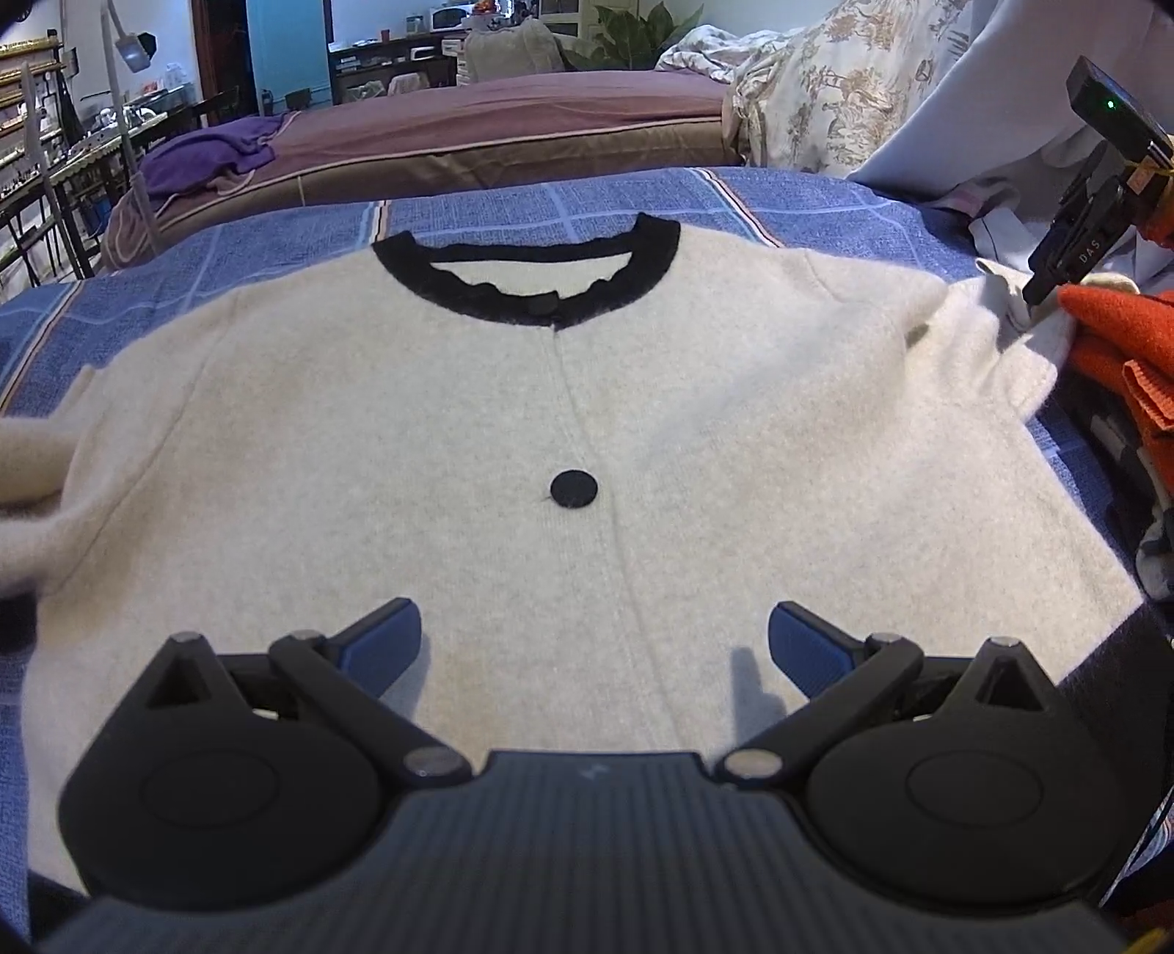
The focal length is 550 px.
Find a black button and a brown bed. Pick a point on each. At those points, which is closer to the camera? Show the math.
Black button: pixel (574, 489), depth ≈ 21.5 cm
Brown bed: pixel (478, 140), depth ≈ 76.1 cm
Compare the depths: 21.5 < 76.1
Closer: black button
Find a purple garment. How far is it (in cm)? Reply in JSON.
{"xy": [213, 158], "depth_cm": 62.5}
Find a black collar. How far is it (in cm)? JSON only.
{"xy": [529, 290], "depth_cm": 31.9}
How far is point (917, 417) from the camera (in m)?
0.245
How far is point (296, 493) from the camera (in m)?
0.200
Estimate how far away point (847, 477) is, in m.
0.223
